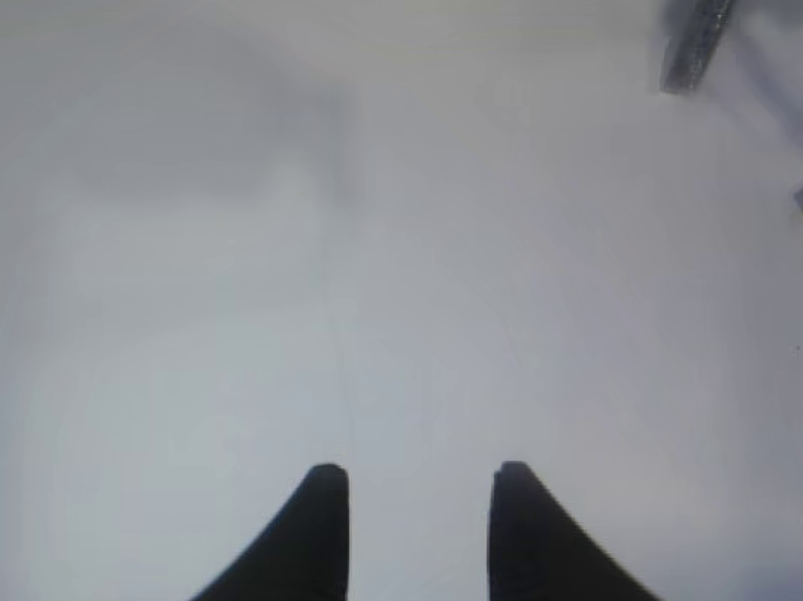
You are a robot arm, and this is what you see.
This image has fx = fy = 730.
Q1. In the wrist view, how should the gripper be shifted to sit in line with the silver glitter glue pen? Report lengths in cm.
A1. right 11.8 and up 7.2

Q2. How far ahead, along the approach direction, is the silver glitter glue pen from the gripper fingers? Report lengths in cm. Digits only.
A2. 23.4

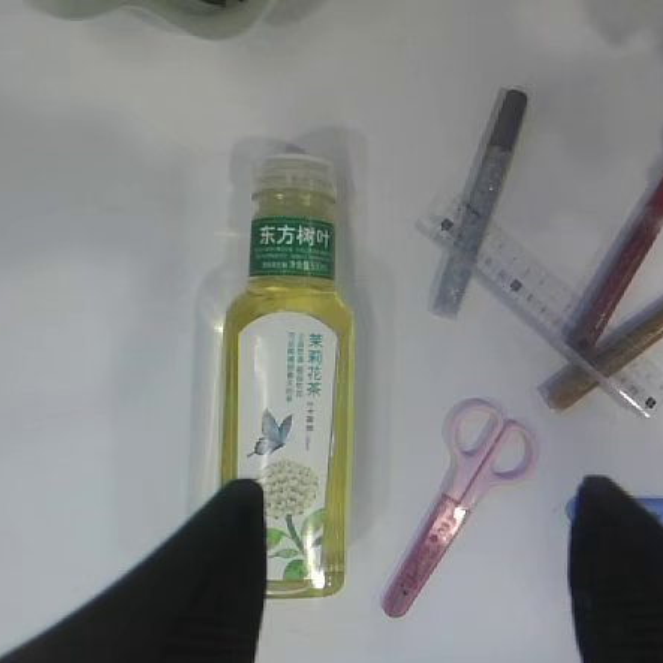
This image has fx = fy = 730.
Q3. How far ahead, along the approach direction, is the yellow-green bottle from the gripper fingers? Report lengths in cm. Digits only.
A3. 20.7

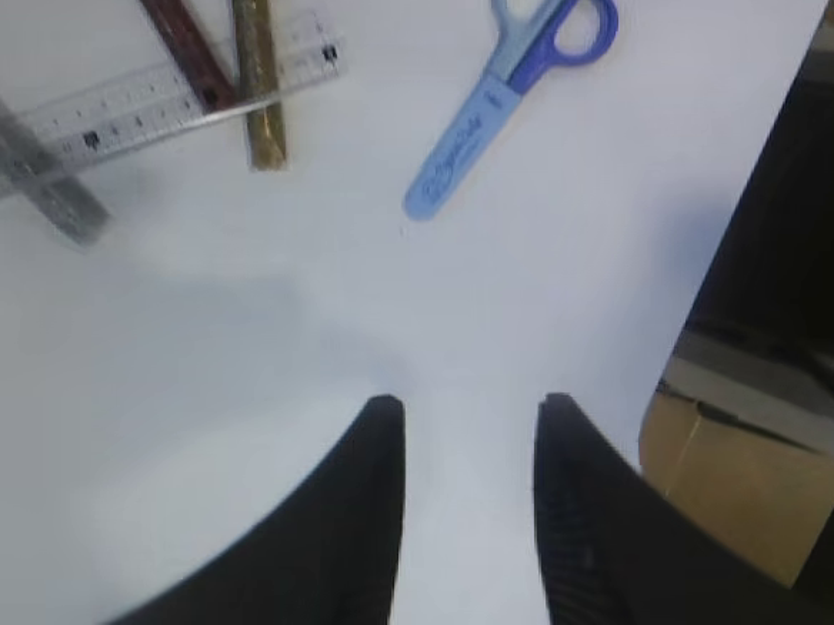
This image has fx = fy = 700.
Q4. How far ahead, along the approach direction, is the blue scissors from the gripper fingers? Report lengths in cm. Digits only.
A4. 20.3

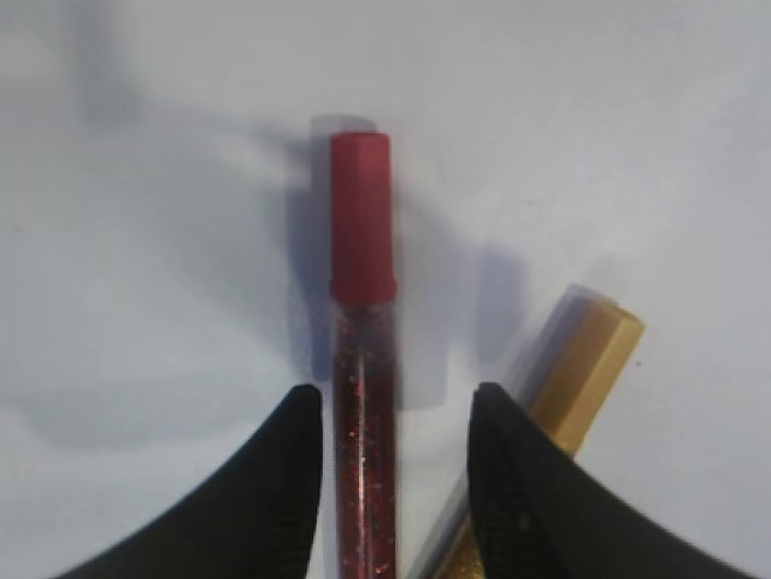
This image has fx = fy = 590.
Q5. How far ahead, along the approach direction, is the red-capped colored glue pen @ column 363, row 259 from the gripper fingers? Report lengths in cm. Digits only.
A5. 0.9

